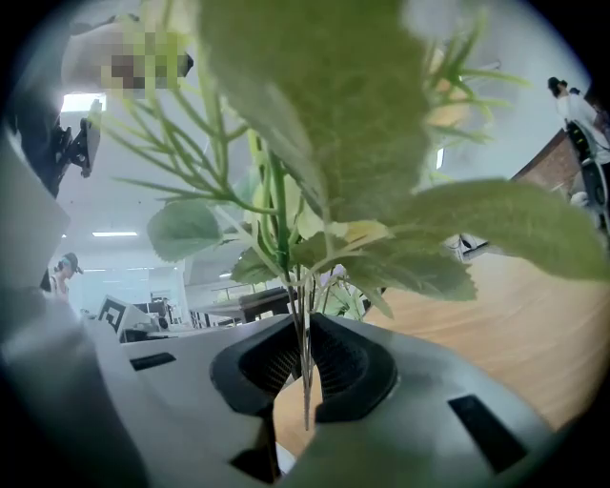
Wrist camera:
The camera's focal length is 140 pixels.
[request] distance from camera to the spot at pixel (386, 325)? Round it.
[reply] ~18 in
